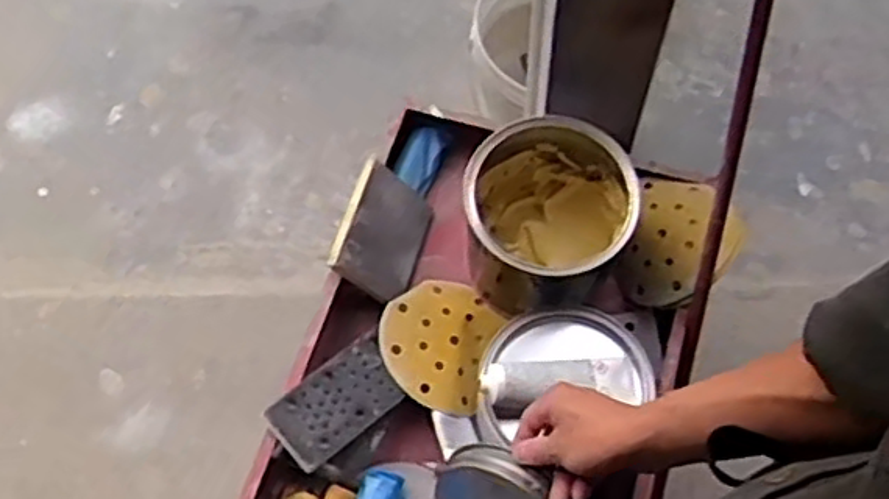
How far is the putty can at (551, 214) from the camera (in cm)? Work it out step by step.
Edges: (551, 114), (551, 307)
Real size: about 18.7 cm
Size in pixels = 307 - 114 = 193 px
Focal length: about 910 px
Distance = focal length * real size / size in pixels = 910 * 18.7 / 193 = 88.2 cm
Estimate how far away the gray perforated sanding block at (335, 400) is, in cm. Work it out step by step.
Edges: (282, 445), (384, 363)
Real size: about 11.9 cm
Size in pixels = sqrt((384 - 282)^2 + (445 - 363)^2) = 131 px
Distance = focal length * real size / size in pixels = 910 * 11.9 / 131 = 82.7 cm
